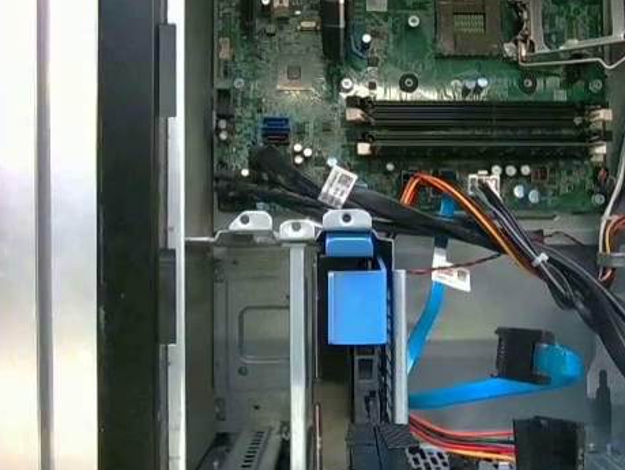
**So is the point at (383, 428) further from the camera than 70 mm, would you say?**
yes

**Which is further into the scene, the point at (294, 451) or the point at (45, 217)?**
the point at (45, 217)

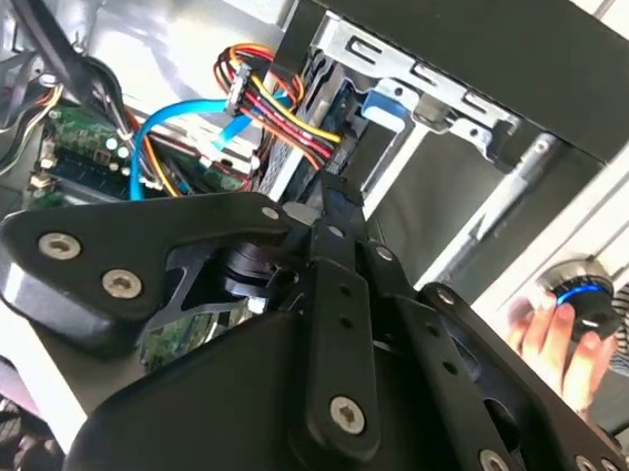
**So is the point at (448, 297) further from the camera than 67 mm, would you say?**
yes

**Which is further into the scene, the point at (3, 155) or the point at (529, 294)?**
the point at (529, 294)

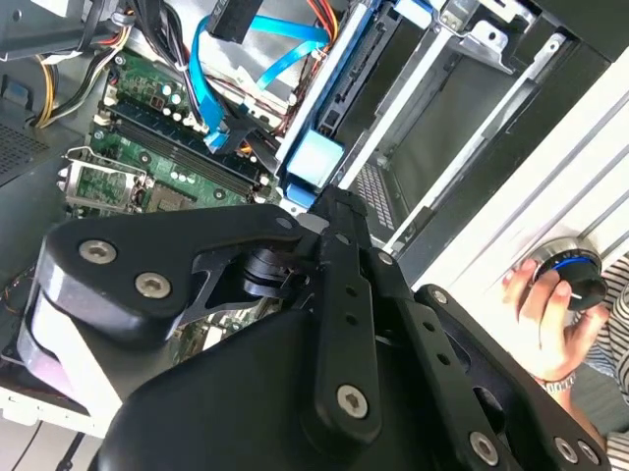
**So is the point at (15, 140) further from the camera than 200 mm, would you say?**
yes

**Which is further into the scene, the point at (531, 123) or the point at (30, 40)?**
the point at (30, 40)

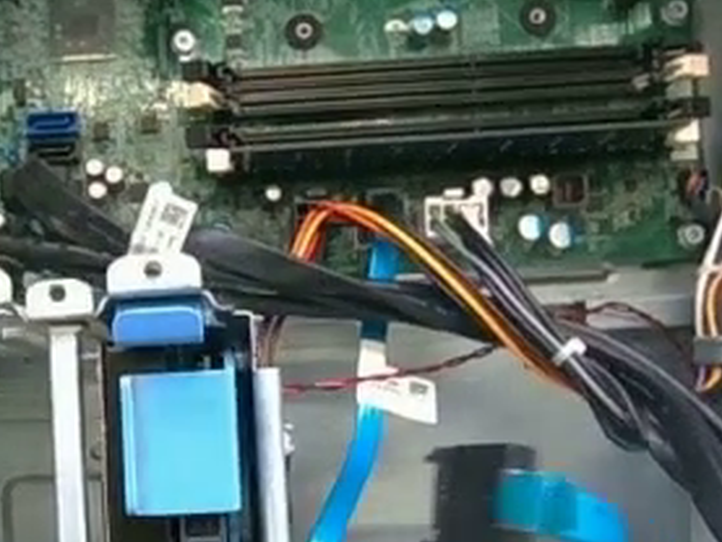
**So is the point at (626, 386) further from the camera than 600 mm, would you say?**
no

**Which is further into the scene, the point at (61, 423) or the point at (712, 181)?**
the point at (712, 181)

